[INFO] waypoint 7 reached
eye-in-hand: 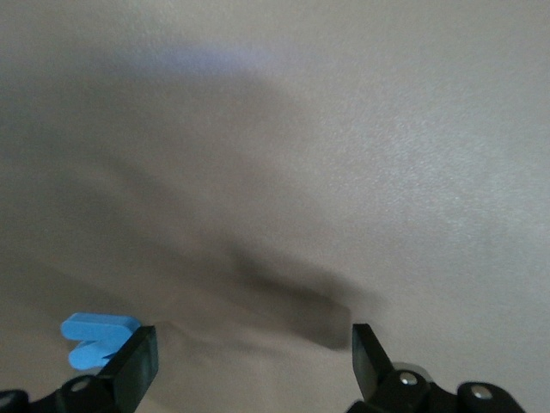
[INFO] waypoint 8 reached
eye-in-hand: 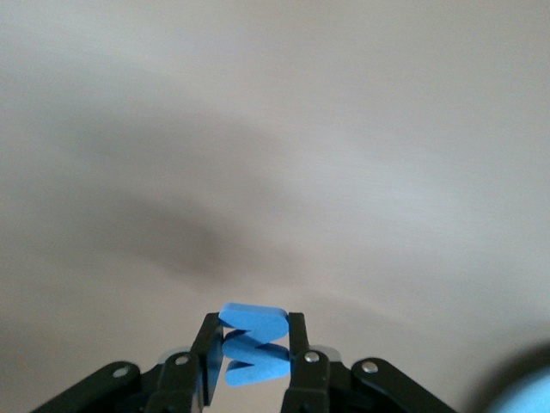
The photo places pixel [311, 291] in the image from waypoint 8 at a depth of 0.25m.
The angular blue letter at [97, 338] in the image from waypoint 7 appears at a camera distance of 0.14m.
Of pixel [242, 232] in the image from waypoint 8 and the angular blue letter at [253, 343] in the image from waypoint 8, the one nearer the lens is the angular blue letter at [253, 343] in the image from waypoint 8.
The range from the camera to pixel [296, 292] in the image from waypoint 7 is 0.15m.
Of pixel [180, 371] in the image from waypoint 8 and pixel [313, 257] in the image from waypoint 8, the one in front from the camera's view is pixel [180, 371] in the image from waypoint 8.
